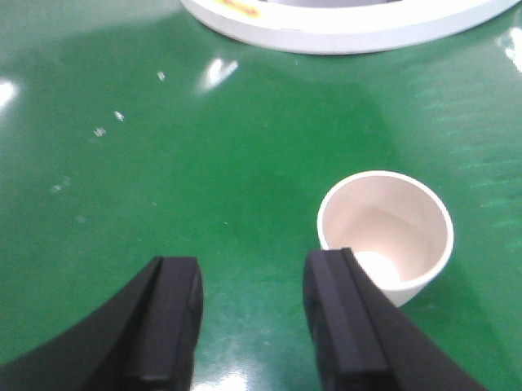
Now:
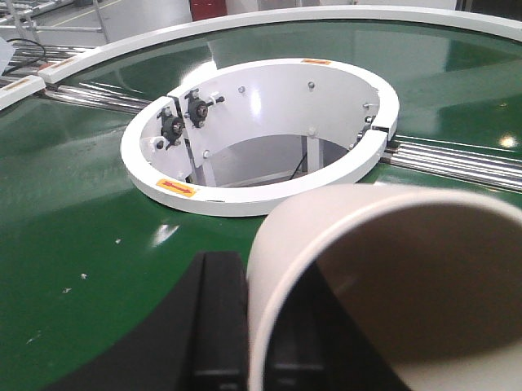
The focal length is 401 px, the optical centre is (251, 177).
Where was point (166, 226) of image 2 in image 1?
[222, 61]
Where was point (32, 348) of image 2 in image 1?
[59, 198]
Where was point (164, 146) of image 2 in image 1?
out of view
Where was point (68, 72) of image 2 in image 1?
out of view
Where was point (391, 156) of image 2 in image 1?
out of view
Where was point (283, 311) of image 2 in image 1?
on the gripper
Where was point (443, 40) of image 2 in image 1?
out of view
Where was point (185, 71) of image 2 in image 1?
out of view
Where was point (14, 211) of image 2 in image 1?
[37, 29]
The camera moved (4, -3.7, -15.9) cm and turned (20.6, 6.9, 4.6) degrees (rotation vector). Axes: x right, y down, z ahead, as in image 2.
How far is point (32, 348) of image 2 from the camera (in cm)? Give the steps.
Same point in image 1: (59, 198)
Lens distortion: small
Corrected for the turn = (59, 198) rotated by (-20.6, -6.9, -4.6) degrees = (-19, 381)
Shift in x = -19 - 32 = -51 px
Pixels from centre = -19 - 251 = -270 px
Depth = (focal length × move right - pixels from centre × move ahead) / shift = (401 × 4 - (-270) × (-15.9)) / (-51) = (1604 - 4293) / (-51) = -2689 / (-51) = 52.7 cm
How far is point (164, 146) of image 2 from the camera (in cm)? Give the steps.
Same point in image 1: out of view, so can't triangulate
Depth by eye ≈ 100.9 cm
